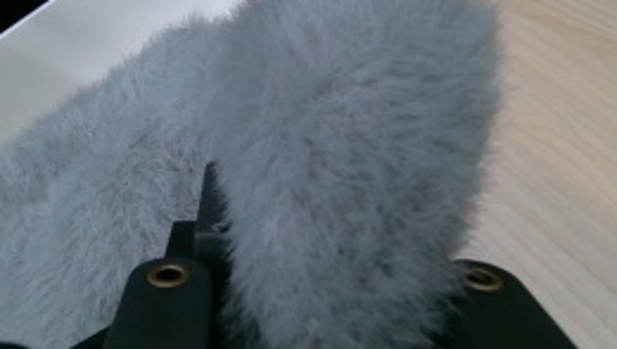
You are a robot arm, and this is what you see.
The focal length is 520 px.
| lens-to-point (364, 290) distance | 7 cm. |
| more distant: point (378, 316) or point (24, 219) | Point (24, 219). |
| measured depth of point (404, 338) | 7 cm. |
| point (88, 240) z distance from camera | 14 cm. |
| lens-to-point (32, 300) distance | 14 cm. |
